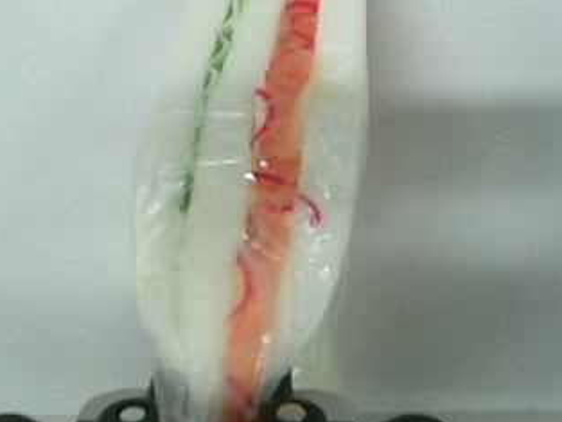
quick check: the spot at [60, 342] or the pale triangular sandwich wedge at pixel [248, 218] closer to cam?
pale triangular sandwich wedge at pixel [248, 218]
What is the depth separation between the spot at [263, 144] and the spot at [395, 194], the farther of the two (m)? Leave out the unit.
0.103
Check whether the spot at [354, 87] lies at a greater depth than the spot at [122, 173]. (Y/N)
N
